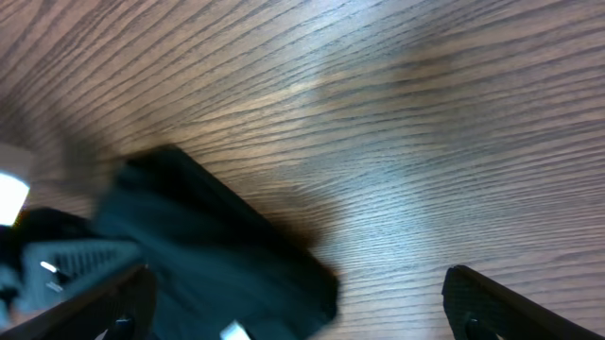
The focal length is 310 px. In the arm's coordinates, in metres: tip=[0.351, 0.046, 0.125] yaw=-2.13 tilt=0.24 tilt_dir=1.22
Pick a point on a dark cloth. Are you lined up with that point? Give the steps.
Dark cloth: at (236, 275)
Spot straight below the gripper: (347, 132)
Error right in the image: about -0.078 m
Error up in the image: about -0.117 m
Image right, in the arm's axes = (cos(yaw), sin(yaw)) = (cos(-2.13), sin(-2.13)) = (-0.531, -0.848)
Image up, in the arm's axes = (-sin(yaw), cos(yaw)) = (0.848, -0.531)
Move = error right * image right + error up * image up = -0.078 * (-0.531, -0.848) + (-0.117) * (0.848, -0.531) = (-0.058, 0.128) m
New position = tip + move = (0.351, 0.046) + (-0.058, 0.128) = (0.293, 0.174) m
Distance to move = sqrt((-0.058)^2 + 0.128^2) = 0.141 m
Lined up (within 0.02 m)? 0.141 >= 0.02, so no
